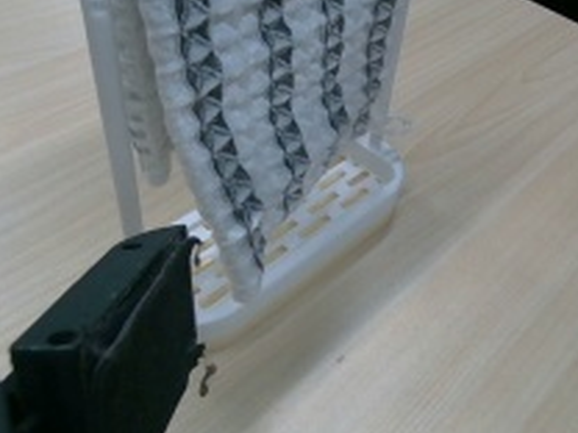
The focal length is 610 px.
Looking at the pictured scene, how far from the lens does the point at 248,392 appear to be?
0.263m

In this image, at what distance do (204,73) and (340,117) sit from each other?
9.1cm

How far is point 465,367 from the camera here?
0.903ft

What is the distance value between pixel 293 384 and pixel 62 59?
28.1cm

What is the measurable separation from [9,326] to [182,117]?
0.162 meters

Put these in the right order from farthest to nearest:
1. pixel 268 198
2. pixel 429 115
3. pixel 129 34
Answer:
pixel 429 115
pixel 268 198
pixel 129 34

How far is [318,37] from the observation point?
21.7cm

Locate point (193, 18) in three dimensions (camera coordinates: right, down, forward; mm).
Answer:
(-24, -52, 161)

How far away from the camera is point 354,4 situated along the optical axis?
22.9 centimetres

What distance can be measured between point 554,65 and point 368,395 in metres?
0.335

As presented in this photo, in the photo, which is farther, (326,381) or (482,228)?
(482,228)

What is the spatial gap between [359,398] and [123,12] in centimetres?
18.2

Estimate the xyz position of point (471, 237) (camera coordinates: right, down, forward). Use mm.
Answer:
(103, 12, 332)

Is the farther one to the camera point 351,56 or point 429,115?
point 429,115

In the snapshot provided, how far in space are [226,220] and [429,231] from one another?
0.558 ft

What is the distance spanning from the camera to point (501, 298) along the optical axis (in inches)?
11.97

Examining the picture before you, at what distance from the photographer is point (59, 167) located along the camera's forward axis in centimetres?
35.1

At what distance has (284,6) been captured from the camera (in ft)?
0.639

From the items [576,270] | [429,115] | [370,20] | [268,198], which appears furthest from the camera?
[429,115]

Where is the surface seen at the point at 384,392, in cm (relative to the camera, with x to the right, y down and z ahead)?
(4.3, 7.8, 26.5)

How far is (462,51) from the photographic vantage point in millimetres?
467

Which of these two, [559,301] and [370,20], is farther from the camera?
[559,301]

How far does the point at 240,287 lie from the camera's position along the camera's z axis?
0.209 metres
